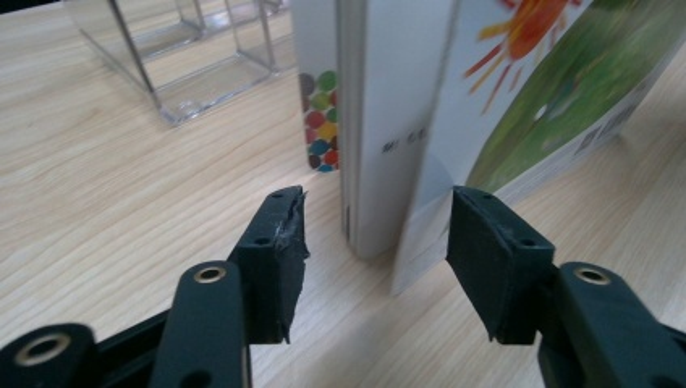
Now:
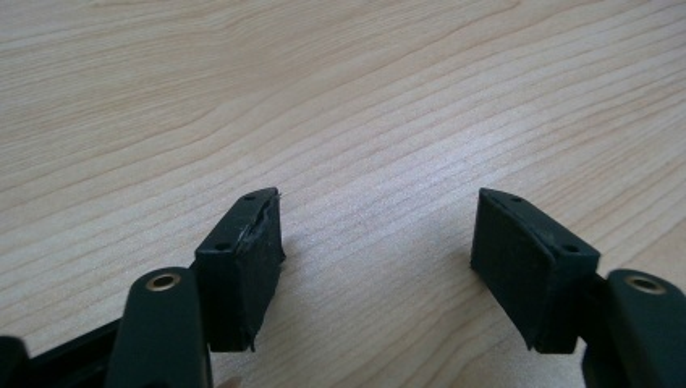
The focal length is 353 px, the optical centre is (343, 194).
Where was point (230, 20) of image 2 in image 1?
[44, 170]
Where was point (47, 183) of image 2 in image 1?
out of view
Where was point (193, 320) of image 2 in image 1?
on the gripper
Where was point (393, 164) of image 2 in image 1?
[169, 272]
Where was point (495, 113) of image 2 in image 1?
hidden
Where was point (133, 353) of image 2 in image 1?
on the gripper
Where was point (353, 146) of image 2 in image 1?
[136, 264]
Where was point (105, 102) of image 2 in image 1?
out of view
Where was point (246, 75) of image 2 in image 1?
[50, 218]
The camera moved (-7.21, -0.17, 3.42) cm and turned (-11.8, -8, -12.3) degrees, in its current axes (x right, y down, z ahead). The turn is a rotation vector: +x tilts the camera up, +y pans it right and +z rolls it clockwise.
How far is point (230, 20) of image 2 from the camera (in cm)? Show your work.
In image 1: (44, 170)
Lens distortion: small
Corrected for the turn = (44, 170) rotated by (11.8, 8, 12.3) degrees = (126, 45)
Shift in x = 126 - 230 = -104 px
Pixels from centre = 126 - 343 = -217 px
Depth = (focal length * move right - pixels from centre * move ahead) / shift = (353 * (-7.21) - (-217) * 3.42) / (-104) = (-2545.13 - (-742.14)) / (-104) = -1802.99 / (-104) = 17.3 cm
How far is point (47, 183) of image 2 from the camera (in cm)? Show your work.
In image 1: out of view, so can't triangulate
Depth by eye ~ 12.1 cm
